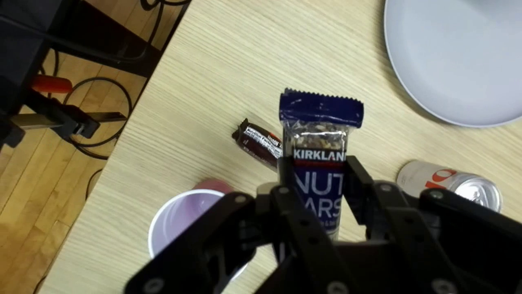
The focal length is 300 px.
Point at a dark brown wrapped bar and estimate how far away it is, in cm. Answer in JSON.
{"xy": [257, 143], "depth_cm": 34.9}
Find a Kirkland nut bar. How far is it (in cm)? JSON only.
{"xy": [321, 136], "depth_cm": 15.4}
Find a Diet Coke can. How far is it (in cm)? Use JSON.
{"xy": [428, 177], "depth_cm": 34.8}
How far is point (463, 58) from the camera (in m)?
0.385
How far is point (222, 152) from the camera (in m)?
0.375
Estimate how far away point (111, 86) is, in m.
1.094
